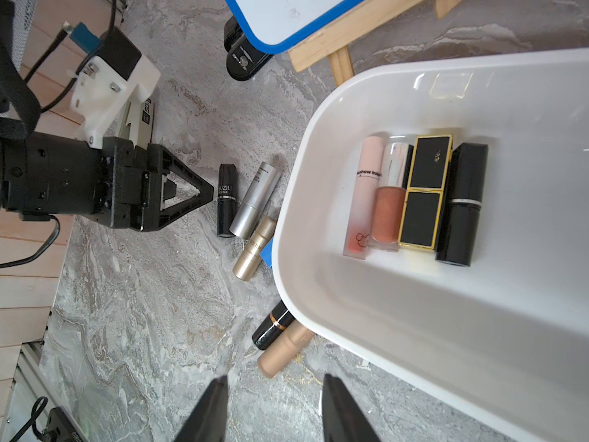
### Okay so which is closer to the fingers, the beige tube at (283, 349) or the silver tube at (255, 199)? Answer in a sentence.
If you compare the beige tube at (283, 349) and the silver tube at (255, 199), the one nearest the gripper jaws is the beige tube.

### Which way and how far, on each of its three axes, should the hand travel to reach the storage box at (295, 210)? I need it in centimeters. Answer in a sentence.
The three-part move needed to put the fingertips on the storage box is 0.7 centimeters to the right, 1.5 centimeters up and 12.9 centimeters forward.

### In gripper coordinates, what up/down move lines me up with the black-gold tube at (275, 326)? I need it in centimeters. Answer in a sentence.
In the gripper's frame, the vertical correction needed to align with the black-gold tube at (275, 326) is 8.7 centimeters down.

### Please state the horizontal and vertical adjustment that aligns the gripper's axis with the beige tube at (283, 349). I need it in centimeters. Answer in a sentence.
Aligning the claw with the beige tube at (283, 349) in gripper coordinates takes 0.1 centimeters to the left and 9.7 centimeters down.

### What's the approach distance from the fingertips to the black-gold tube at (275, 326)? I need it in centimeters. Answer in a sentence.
Only counting the approach direction, the black-gold tube at (275, 326) is forward of the fingertip plane by 12.4 centimeters.

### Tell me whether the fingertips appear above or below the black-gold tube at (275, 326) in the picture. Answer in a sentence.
The fingertips appear below the black-gold tube at (275, 326) in the picture.

